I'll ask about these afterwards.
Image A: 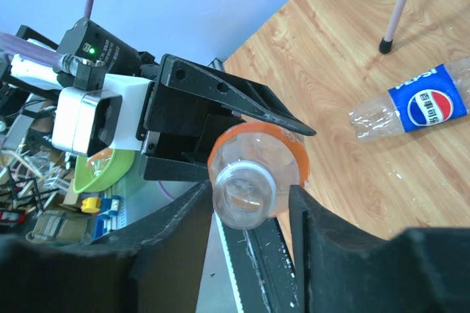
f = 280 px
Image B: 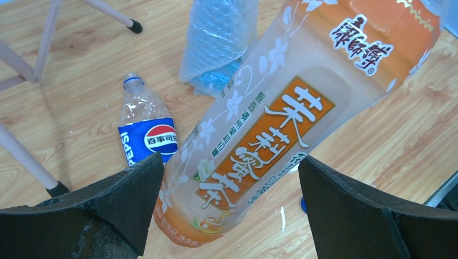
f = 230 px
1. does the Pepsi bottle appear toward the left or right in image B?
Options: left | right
left
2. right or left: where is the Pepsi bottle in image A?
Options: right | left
right
